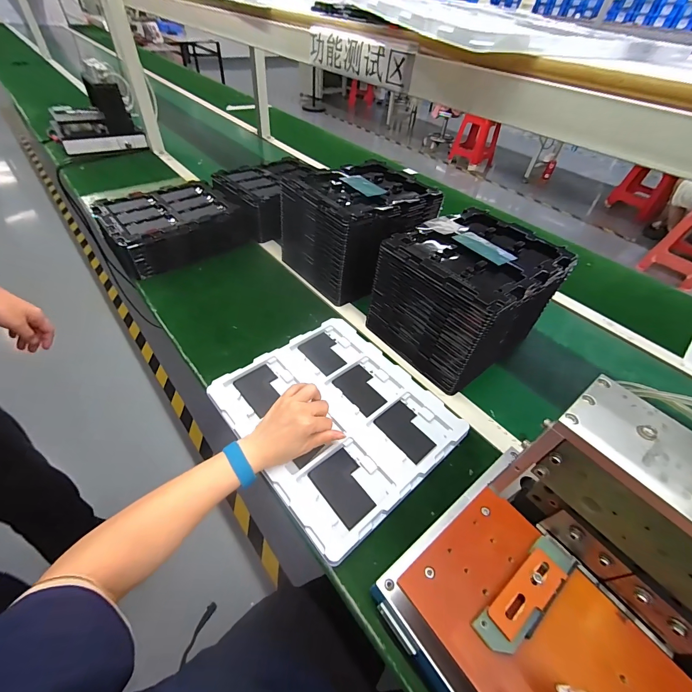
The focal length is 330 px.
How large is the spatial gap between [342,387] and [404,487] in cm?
18.3

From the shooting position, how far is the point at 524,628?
0.882 ft

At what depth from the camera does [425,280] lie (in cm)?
50.1

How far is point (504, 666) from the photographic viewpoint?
26.1 cm

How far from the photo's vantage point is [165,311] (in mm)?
652

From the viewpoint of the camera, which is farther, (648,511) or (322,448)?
(322,448)

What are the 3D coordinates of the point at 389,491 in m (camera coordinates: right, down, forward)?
(0.057, 0.194, 0.438)

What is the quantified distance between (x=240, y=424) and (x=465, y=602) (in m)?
0.34

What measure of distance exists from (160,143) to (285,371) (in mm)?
1135

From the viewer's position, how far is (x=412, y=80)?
1.332 feet

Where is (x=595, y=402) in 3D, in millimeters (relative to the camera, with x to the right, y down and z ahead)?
(202, 46, 271)

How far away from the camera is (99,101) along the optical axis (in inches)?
43.22

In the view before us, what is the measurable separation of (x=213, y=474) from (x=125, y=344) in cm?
134.7

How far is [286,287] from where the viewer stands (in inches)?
28.63

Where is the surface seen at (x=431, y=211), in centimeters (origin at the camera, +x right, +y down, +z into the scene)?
(17.9, -28.1, 69.8)

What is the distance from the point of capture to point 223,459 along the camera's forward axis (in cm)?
40.9

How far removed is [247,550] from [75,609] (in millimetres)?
862

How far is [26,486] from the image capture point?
25.97 inches

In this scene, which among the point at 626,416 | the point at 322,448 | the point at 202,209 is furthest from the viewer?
the point at 202,209

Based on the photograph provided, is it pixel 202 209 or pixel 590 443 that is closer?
pixel 590 443

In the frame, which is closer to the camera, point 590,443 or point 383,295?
point 590,443

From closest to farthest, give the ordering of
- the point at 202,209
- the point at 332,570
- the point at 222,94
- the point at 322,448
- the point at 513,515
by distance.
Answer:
the point at 513,515
the point at 332,570
the point at 322,448
the point at 202,209
the point at 222,94

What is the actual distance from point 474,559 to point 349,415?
0.25m
